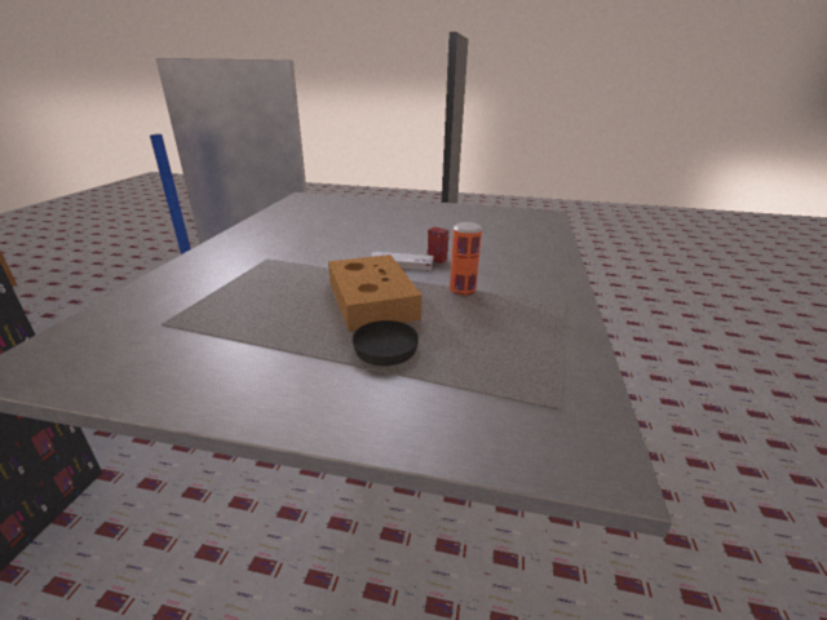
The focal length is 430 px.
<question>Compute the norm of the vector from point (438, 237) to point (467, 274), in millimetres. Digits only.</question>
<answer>180</answer>
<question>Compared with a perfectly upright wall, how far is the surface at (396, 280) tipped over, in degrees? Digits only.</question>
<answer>89</answer>
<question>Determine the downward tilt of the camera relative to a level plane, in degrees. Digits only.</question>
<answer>29</answer>
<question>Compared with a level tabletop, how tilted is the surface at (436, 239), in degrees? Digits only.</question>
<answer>90</answer>
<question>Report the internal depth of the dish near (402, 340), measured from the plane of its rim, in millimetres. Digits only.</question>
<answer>15</answer>
